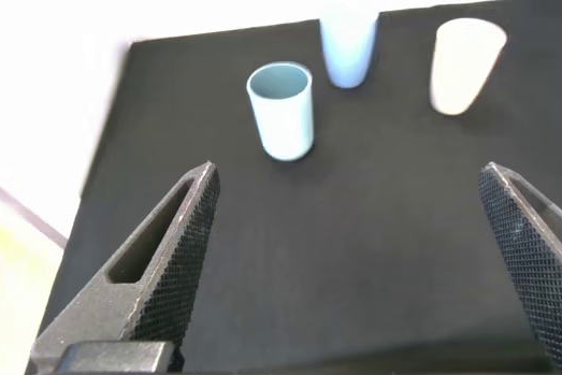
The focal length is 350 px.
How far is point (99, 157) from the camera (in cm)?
47.0
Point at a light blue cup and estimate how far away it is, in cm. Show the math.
Position in the image: (348, 25)
Edge pixels: (323, 48), (372, 48)
Apparent size = 372 − 323 = 49 px
Physical size ≈ 6.6 cm
Distance = focal length × physical size / apparent size = 350 × 6.6 / 49 = 47.1 cm
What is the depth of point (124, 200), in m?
0.42
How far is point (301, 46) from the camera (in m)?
0.61
